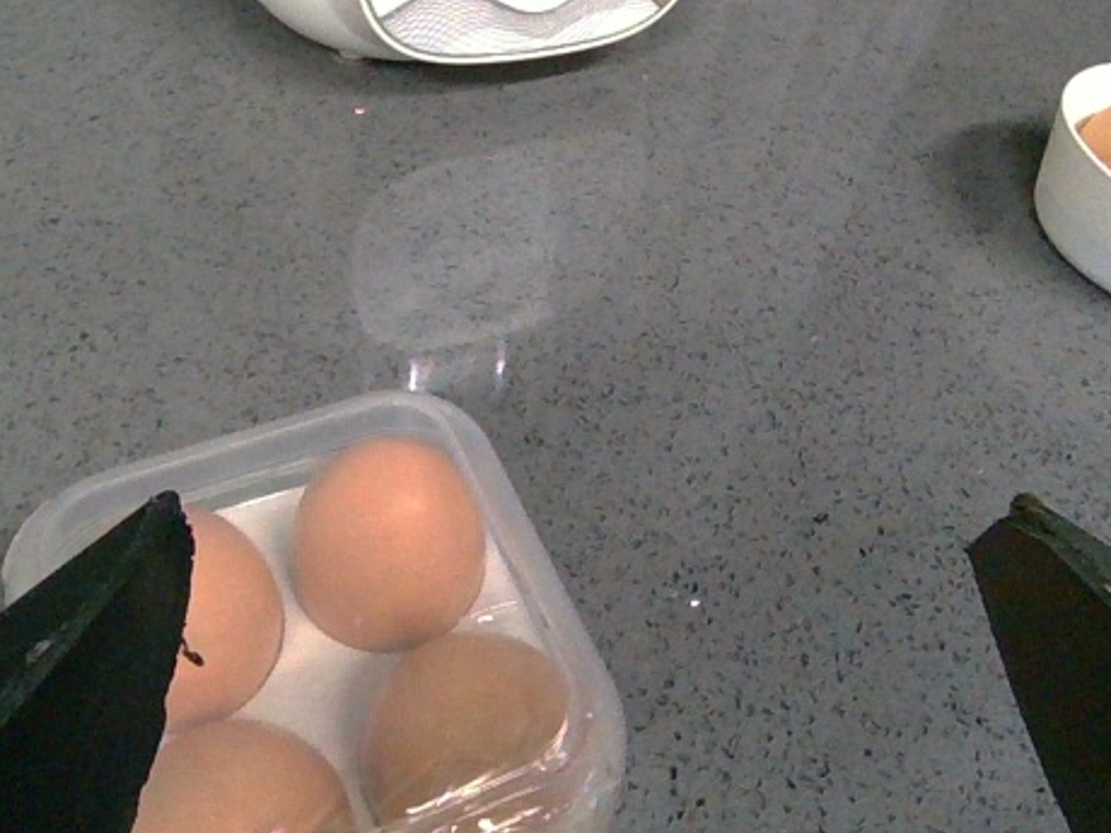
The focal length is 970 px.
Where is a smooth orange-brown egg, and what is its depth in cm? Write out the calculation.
Location: (233, 638)
Opposite edges: (219, 718), (239, 531)
Apparent size = √((239 - 219)² + (718 - 531)²) = 188 px
Physical size ≈ 3.6 cm
Depth = focal length · physical size / apparent size = 970 · 3.6 / 188 = 18.6 cm
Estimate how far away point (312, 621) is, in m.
0.193
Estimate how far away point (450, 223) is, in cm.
34.8
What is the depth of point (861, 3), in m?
0.505
